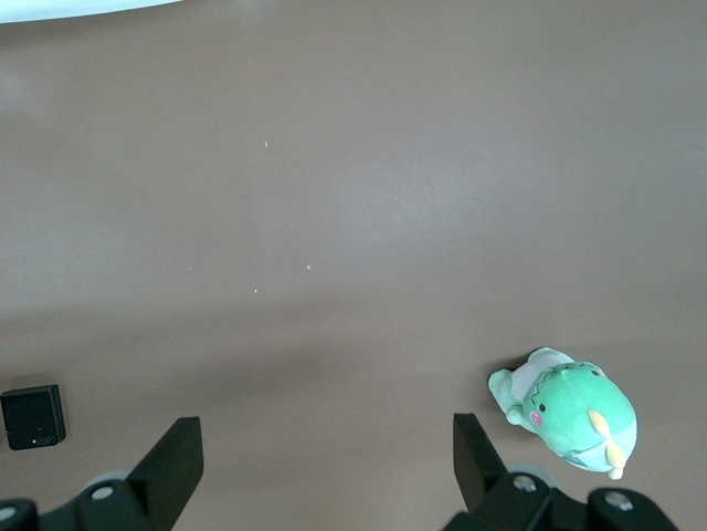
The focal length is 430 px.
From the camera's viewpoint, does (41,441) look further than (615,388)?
Yes

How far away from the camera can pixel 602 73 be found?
0.577 m

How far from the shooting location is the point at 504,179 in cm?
58.8

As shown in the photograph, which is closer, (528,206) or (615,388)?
(615,388)

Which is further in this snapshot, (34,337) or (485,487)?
(34,337)

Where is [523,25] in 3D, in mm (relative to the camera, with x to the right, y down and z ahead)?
(226, -326, 573)

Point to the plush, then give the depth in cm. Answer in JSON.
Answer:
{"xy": [568, 409], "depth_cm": 43.2}

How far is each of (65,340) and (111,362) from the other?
72 millimetres

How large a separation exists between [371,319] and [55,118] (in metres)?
0.517

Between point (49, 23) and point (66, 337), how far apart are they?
431 millimetres

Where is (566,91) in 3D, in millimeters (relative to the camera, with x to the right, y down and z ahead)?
(287, -240, 579)

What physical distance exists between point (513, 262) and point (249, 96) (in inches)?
16.91

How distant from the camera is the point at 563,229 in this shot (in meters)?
0.592

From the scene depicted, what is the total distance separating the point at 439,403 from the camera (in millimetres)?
608

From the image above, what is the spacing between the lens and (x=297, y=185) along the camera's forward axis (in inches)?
23.20

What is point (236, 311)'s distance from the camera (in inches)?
23.67

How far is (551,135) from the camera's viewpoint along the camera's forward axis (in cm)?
58.3

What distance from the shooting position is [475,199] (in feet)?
1.935

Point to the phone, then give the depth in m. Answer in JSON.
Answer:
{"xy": [32, 417], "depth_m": 0.596}
